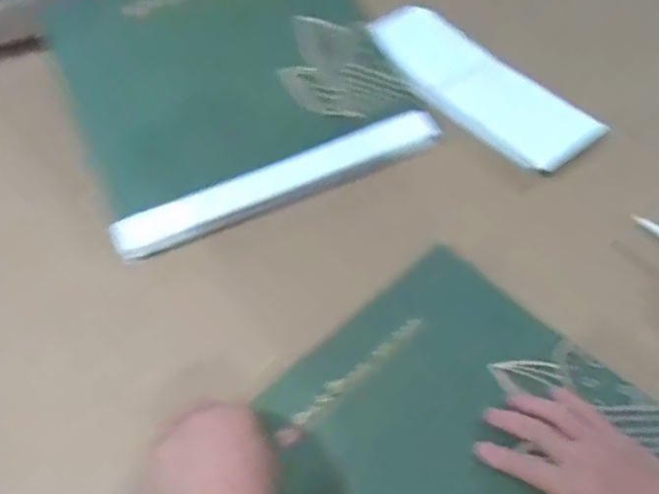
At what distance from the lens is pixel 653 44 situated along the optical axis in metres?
0.631

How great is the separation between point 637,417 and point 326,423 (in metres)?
0.250

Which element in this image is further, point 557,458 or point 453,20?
point 453,20

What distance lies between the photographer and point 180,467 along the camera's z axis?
1.372 ft

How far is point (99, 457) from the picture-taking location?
0.569 metres

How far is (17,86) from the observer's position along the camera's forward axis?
801mm

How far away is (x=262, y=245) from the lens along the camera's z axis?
62.4 cm

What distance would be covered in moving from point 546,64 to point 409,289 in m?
0.399

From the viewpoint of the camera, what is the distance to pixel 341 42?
0.752 metres

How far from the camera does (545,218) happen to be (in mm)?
636

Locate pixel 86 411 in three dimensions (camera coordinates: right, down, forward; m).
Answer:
(-0.207, 0.143, 0.585)

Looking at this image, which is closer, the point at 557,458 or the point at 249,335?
the point at 557,458

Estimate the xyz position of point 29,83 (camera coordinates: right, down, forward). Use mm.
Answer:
(-331, -179, 801)

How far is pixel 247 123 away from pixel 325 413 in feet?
1.178

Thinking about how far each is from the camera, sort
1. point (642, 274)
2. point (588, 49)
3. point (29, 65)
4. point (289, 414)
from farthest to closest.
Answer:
point (29, 65) > point (588, 49) > point (642, 274) > point (289, 414)

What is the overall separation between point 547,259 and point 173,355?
0.362 m

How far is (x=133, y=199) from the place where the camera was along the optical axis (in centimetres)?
78.5

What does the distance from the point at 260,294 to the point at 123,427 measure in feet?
0.535

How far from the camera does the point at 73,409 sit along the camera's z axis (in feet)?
1.921

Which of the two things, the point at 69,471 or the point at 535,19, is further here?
the point at 535,19

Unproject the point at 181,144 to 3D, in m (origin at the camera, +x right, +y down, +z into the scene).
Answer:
(-0.161, -0.111, 0.768)

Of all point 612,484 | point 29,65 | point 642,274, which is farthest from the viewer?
point 29,65
